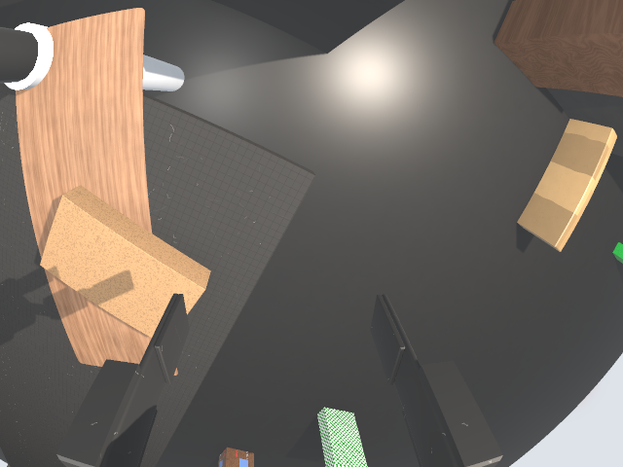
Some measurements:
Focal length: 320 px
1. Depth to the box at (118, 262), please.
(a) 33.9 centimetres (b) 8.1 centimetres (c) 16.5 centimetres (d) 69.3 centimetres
(a) 33.9 centimetres
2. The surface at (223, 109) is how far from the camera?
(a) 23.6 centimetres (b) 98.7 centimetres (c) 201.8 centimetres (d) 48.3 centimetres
(b) 98.7 centimetres
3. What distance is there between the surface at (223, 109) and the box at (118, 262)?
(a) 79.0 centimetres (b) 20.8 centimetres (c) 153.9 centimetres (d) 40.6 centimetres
(a) 79.0 centimetres
